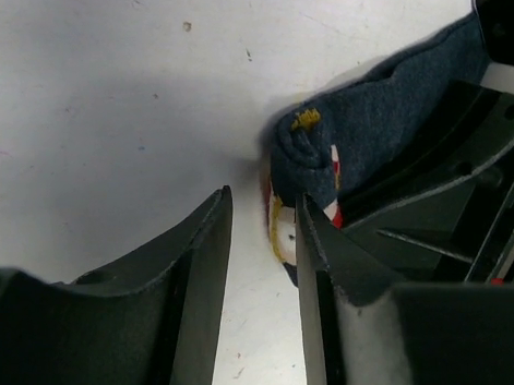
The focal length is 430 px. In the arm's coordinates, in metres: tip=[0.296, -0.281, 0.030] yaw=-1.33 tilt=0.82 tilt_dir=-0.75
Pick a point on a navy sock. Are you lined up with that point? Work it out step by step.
Navy sock: at (391, 104)
Spot straight below the gripper: (229, 178)
Offset right in the image ~ 0.080 m
Offset up in the image ~ 0.015 m
Image right, in the arm's axes = (cos(yaw), sin(yaw)) = (cos(-1.33), sin(-1.33)) = (0.238, -0.971)
Image up, in the arm's axes = (-sin(yaw), cos(yaw)) = (0.971, 0.238)
Move = offset right * image right + offset up * image up = 0.080 * (0.238, -0.971) + 0.015 * (0.971, 0.238) = (0.034, -0.074) m
New position = tip + move = (0.296, -0.281) + (0.034, -0.074) = (0.330, -0.355) m
Distance to move = sqrt(0.034**2 + (-0.074)**2) = 0.081 m
Lined up (within 0.02 m)? 0.081 >= 0.02, so no
